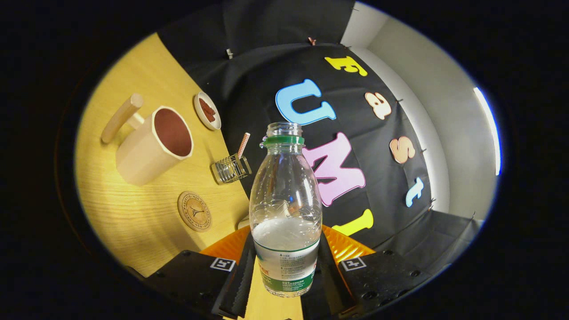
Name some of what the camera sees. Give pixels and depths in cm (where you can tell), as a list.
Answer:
- coaster (194, 211): 23.2 cm
- small wire holder (229, 168)
- bottle (285, 209): 9.4 cm
- little dish (206, 111)
- cup (153, 145)

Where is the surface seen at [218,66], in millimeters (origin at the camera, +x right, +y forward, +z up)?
(-487, 699, 794)

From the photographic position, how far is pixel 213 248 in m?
0.083

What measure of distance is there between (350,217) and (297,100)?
800 mm

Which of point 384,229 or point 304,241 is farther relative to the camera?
point 384,229

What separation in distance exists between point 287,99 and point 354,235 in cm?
97.2

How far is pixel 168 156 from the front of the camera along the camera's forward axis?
0.113 metres

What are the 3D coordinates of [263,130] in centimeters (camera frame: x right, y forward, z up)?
(-12.7, 71.3, 20.8)

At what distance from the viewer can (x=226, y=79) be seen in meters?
0.741

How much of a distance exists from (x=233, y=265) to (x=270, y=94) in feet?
2.854

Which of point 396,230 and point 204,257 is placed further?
point 396,230

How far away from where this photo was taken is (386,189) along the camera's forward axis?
2.452 feet

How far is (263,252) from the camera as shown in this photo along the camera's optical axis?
9.3 cm

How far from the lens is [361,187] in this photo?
72.8cm

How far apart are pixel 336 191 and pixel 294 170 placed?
672 millimetres

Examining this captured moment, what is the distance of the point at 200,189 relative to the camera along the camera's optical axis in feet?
0.994

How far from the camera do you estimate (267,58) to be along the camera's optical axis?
2.527ft

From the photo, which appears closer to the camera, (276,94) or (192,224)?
(192,224)
